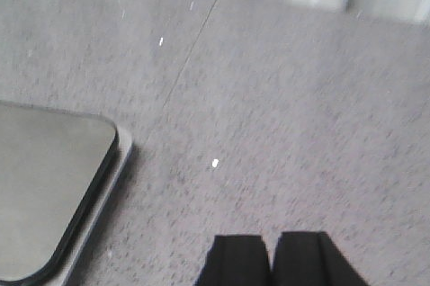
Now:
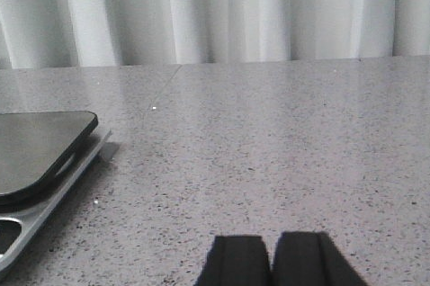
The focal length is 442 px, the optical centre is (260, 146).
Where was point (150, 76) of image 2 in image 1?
[182, 11]
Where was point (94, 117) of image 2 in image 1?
[115, 135]
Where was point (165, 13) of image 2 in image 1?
out of view
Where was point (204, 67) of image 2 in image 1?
[245, 5]
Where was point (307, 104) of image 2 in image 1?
[351, 112]
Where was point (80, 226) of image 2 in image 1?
out of view
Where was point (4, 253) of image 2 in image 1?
out of view
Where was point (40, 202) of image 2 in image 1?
[53, 279]
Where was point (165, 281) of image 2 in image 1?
out of view
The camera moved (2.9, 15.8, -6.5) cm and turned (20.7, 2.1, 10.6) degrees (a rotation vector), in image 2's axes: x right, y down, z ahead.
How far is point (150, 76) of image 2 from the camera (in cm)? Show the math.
In image 1: (182, 11)
Lens distortion: small
With the camera's turn undone = (182, 11) rotated by (-20.7, -2.1, -10.6) degrees = (160, 191)
Shift in y = 191 - 76 = 115 px
Pixels from centre = 191 - 146 = 45 px
Depth = (focal length × move down - pixels from centre × move ahead) / shift = (442 × 15.8 - 45 × (-6.5)) / 115 = (6983.6 - (-292.5)) / 115 = 7276.1 / 115 = 63.3 cm
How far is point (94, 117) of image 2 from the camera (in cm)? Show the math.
In image 1: (115, 135)
Lens distortion: small
With the camera's turn undone = (115, 135) rotated by (-20.7, -2.1, -10.6) degrees = (102, 333)
Shift in y = 333 - 117 = 216 px
Pixels from centre = 333 - 146 = 187 px
Depth = (focal length × move down - pixels from centre × move ahead) / shift = (442 × 15.8 - 187 × (-6.5)) / 216 = (6983.6 - (-1215.5)) / 216 = 8199.1 / 216 = 38.0 cm
